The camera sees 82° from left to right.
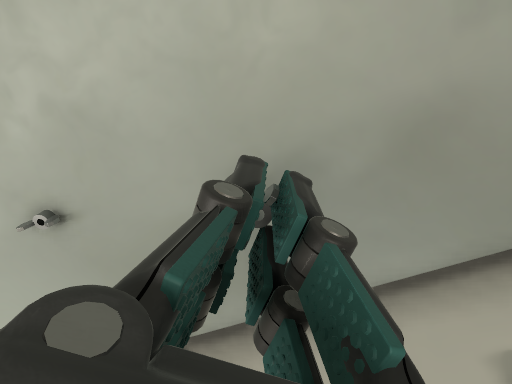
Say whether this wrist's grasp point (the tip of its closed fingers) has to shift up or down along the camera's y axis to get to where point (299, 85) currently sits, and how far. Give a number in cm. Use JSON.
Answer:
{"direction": "up", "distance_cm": 9.4}

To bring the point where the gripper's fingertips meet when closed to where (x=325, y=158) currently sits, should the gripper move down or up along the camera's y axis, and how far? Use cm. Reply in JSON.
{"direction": "up", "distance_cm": 4.3}

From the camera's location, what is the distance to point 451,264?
269mm

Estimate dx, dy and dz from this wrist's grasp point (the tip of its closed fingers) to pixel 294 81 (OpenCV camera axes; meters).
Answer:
(0.028, -0.096, 0.087)

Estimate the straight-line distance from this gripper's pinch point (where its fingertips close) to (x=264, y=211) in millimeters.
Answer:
14

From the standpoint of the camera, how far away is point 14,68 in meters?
0.219

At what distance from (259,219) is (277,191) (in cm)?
2.1

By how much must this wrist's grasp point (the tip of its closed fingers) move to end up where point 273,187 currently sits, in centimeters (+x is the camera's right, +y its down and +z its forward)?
(0.8, -1.8, 0.2)

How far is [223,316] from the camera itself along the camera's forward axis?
0.992 feet

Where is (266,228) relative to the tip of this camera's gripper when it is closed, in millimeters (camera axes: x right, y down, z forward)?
(5, 2, 13)

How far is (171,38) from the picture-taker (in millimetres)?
207

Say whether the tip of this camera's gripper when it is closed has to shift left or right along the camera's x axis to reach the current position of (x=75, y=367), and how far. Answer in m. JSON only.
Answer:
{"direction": "left", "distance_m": 0.018}

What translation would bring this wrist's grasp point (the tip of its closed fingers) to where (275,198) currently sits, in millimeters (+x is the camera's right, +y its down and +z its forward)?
(8, -13, -1)

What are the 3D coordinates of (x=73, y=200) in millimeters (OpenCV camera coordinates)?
(-160, 7, 258)

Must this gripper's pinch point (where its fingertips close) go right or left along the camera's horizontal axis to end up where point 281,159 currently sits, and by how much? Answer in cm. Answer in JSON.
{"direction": "right", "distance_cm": 2.0}

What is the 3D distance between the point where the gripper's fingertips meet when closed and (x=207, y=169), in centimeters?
12.6

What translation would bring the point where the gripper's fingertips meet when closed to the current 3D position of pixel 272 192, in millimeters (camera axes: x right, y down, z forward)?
(7, -16, -1)

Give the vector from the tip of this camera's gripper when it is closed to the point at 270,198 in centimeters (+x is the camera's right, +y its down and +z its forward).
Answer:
(0.6, -1.3, -0.1)
